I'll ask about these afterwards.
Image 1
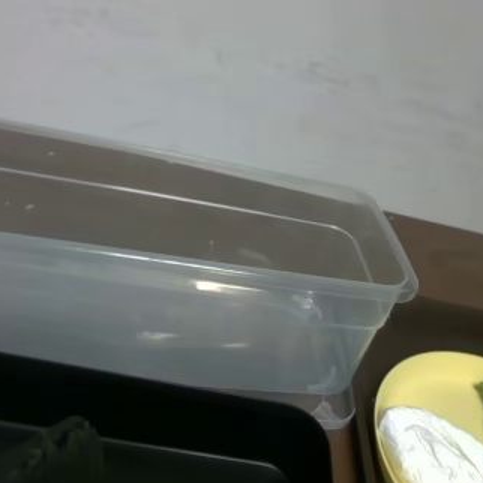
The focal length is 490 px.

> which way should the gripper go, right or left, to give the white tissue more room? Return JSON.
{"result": "left"}
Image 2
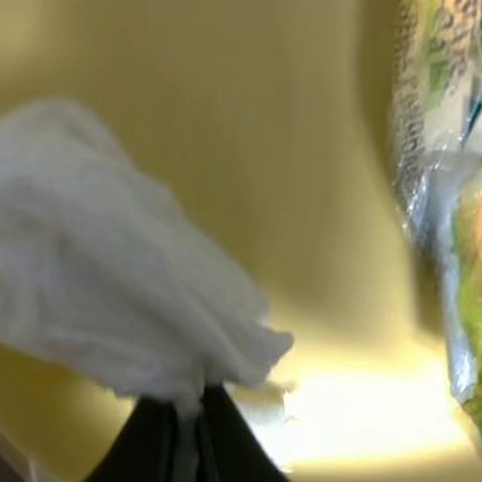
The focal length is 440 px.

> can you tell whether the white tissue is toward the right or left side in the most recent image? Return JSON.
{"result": "left"}
